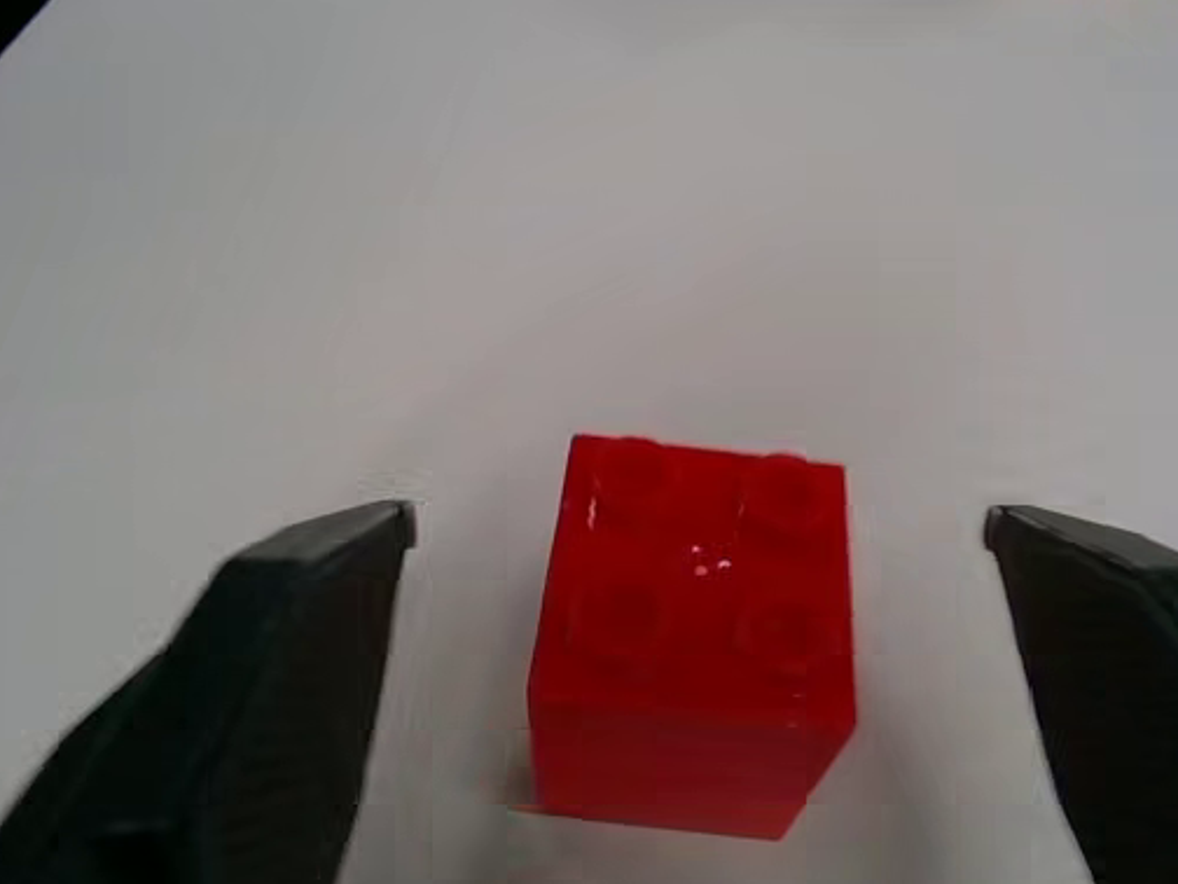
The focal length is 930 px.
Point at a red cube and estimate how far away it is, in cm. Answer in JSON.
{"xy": [690, 688], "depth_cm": 8.9}
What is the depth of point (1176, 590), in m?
0.07
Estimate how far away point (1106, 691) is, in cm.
7.7
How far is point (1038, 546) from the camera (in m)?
0.09
